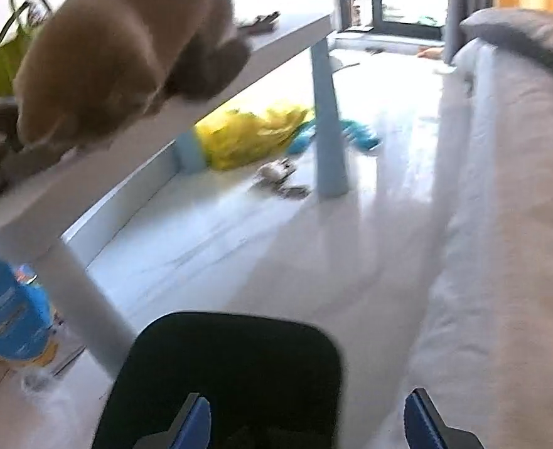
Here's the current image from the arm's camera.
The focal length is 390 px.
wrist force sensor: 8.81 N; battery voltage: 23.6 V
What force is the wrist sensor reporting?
The wrist force sensor reads 8.81 N.
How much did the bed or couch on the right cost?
Can't tell from a photo.
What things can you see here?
A light table, a brown plush-looking object, a dark bin-like object, yellow and blue plastic bags, a pale floor, bedding-like fabric and gripper tips.
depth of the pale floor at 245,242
about 880 mm
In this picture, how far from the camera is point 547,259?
about 175 mm
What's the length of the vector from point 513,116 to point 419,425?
about 365 mm
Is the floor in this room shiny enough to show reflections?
Yes, the floor is glossy and reflects the light.
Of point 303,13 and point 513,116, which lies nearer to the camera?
point 513,116
